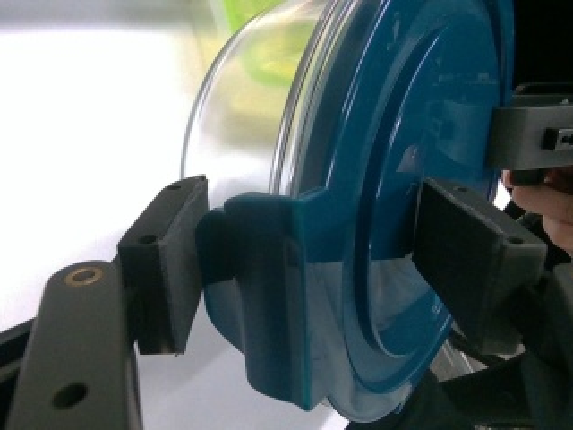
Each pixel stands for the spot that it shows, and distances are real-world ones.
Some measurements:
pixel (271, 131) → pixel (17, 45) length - 15cm
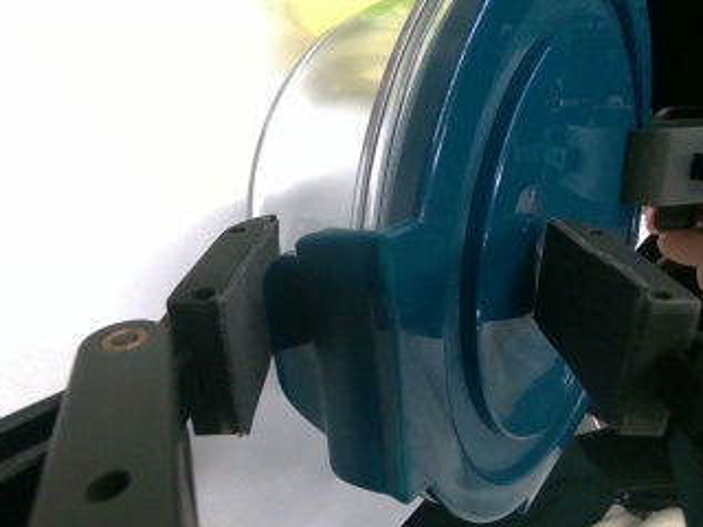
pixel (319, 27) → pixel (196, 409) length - 20cm
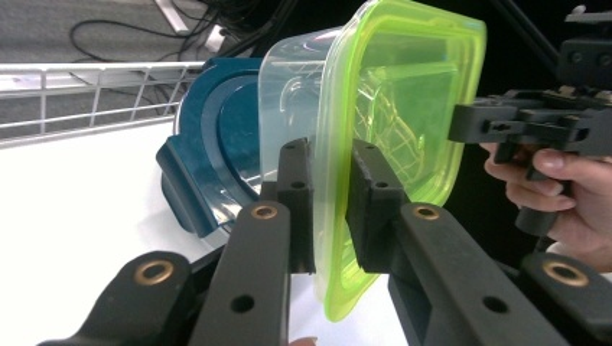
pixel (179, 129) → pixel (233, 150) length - 3cm
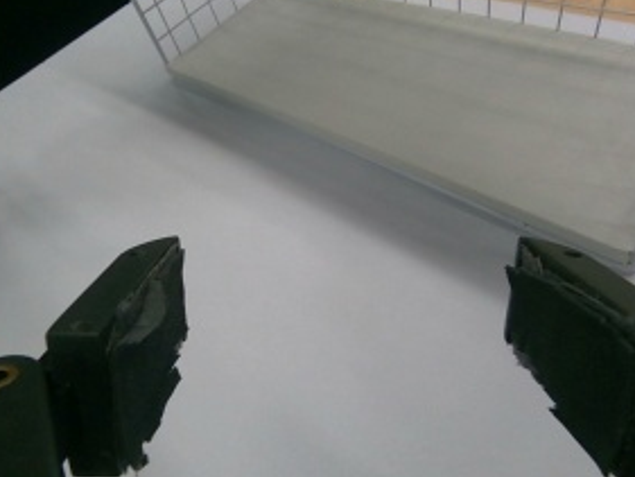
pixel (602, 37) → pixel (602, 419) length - 33cm
